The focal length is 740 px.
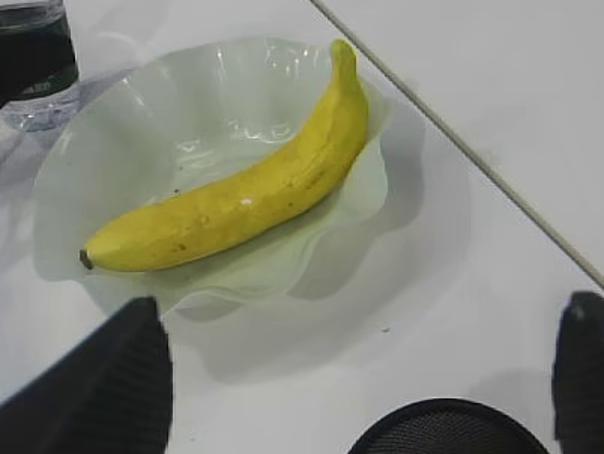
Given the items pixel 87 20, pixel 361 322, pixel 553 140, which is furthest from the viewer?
pixel 87 20

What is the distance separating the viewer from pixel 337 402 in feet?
1.323

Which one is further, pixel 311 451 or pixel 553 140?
pixel 553 140

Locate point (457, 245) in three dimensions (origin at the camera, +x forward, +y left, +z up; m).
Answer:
(0.443, -0.094, -0.012)

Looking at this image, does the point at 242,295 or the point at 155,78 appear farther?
the point at 155,78

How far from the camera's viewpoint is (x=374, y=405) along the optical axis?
1.305 ft

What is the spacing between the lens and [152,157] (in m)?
0.523

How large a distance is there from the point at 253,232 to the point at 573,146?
0.704 ft

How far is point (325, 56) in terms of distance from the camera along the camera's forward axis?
489 millimetres

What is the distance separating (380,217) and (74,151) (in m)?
0.201

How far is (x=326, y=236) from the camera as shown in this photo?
0.469 meters

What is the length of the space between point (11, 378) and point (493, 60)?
382 millimetres

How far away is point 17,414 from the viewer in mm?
89

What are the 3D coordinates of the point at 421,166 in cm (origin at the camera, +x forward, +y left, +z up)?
(48.8, -8.0, 4.0)

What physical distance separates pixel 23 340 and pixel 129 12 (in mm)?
322

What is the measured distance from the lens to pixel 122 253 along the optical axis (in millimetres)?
443

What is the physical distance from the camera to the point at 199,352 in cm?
44.1

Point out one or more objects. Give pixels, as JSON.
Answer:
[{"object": "upright water bottle", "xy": [15, 2]}]
